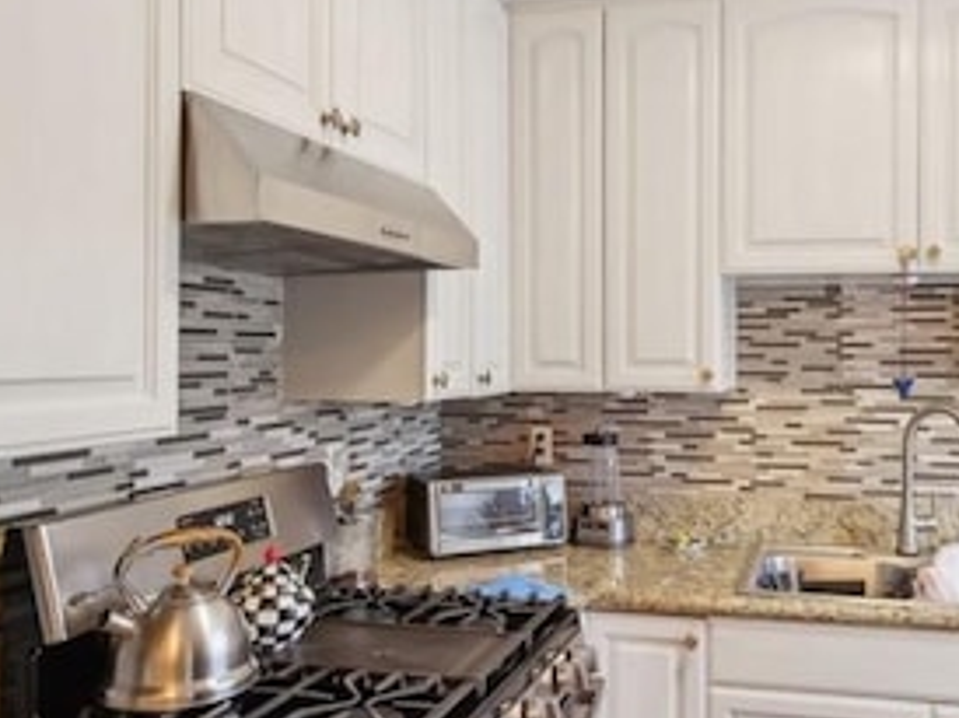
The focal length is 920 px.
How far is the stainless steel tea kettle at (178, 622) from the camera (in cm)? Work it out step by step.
Opposite edges: (178, 528), (178, 713)
Actual size ≈ 25.8 cm
Size in the image = 713 - 528 = 185 px
Distance = focal length * actual size / size in the image = 920 * 25.8 / 185 = 128.3 cm
